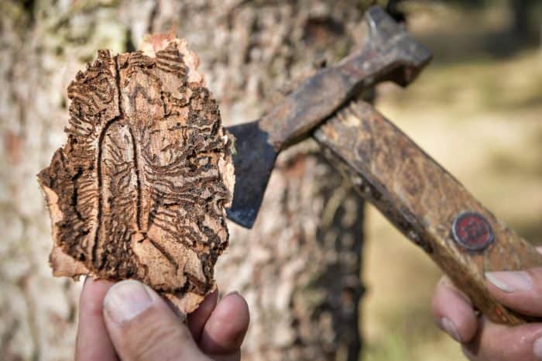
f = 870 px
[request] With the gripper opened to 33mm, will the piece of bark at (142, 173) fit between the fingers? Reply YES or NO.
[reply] NO
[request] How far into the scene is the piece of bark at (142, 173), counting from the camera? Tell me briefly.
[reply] It's 313mm away.
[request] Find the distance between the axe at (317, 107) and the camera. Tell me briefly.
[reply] 357mm from the camera.
